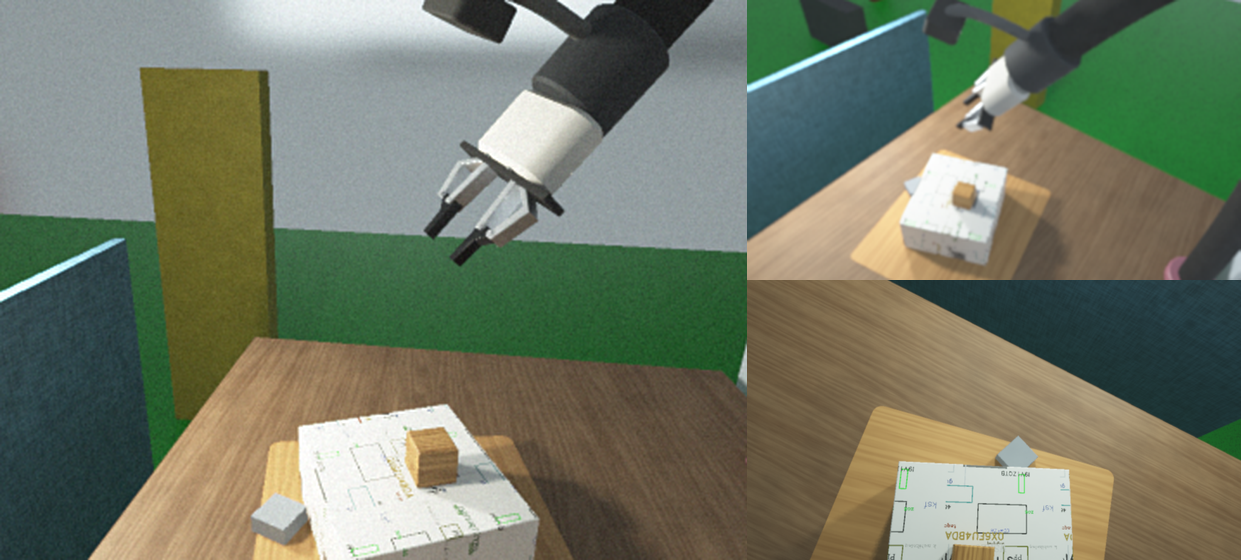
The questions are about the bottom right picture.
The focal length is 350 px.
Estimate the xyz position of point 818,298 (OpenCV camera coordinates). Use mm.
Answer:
(-252, -174, 521)

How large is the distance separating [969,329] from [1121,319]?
33.7 cm

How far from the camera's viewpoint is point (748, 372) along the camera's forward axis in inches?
18.52

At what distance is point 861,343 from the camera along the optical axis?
0.506 metres

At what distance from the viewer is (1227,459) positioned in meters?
0.524

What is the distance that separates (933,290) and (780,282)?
42.3 cm

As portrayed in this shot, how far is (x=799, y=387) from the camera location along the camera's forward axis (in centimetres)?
47.3

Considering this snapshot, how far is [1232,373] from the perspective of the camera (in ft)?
2.214

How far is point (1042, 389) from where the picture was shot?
0.521m

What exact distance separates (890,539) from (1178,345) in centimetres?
63.2

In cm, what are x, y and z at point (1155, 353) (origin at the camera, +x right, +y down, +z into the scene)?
(34.2, -14.1, 72.6)

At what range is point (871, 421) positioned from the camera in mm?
469

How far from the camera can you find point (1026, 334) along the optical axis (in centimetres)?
87.3

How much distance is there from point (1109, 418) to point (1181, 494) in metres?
0.150

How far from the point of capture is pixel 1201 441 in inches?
20.83

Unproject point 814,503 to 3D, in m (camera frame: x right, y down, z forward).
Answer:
(-0.211, 0.098, 0.426)

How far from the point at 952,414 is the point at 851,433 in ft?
0.424
